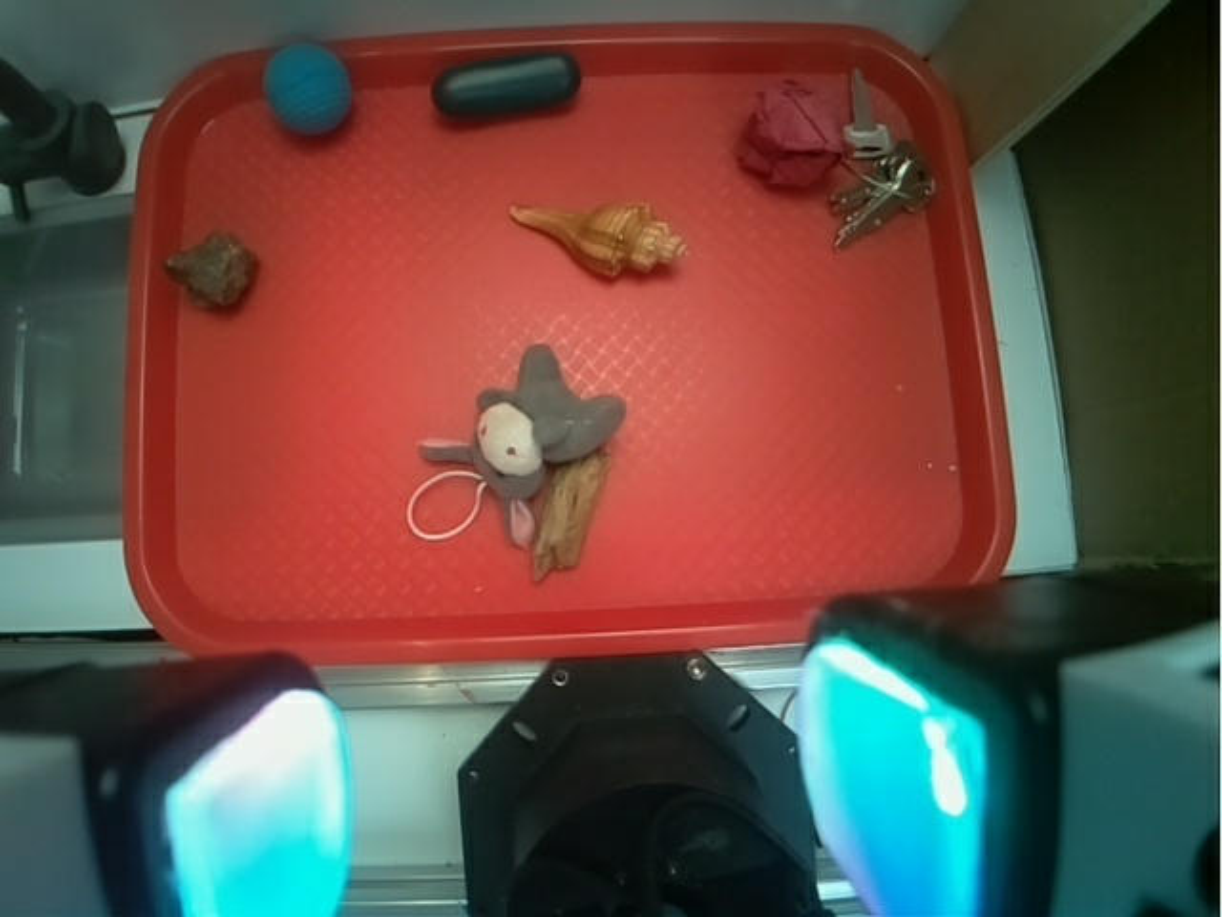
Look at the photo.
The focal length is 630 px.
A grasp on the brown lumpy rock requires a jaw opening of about 4 cm.
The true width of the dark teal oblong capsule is 3 cm.
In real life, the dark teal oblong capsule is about 8 cm long.
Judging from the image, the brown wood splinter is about 6 cm long.
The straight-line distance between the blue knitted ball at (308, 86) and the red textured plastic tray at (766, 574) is 33 cm.
